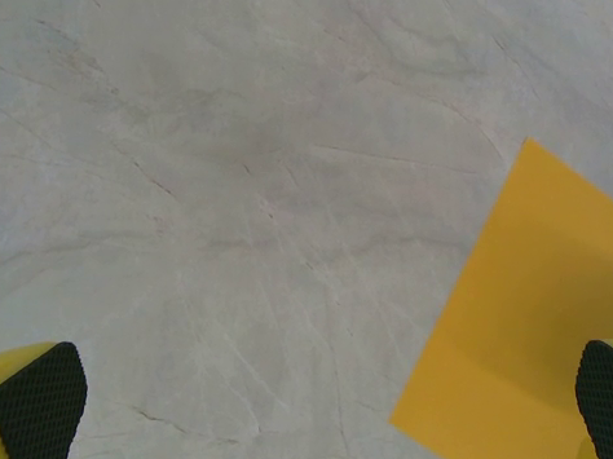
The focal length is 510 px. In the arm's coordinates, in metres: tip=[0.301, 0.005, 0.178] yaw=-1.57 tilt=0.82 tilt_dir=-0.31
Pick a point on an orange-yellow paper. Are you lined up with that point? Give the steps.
Orange-yellow paper: at (567, 270)
Where the gripper would land if lowered straight down: (223, 350)
Offset right in the picture ≈ 0.201 m
Offset up in the picture ≈ 0.043 m
Picture right, in the arm's axes = (cos(yaw), sin(yaw)) = (cos(-1.57), sin(-1.57)) = (0.001, -1.000)
Picture up, in the arm's axes = (-sin(yaw), cos(yaw)) = (1.000, 0.001)
Move = offset right · picture right + offset up · picture up = 0.201 · (0.001, -1.000) + 0.043 · (1.000, 0.001) = (0.043, -0.201) m
Target = tip + move = (0.301, 0.005) + (0.043, -0.201) = (0.344, -0.196) m
Distance to move = √(0.043² + (-0.201)²) = 0.206 m
Lined up (within 0.02 m)? 0.206 ≥ 0.02, so no
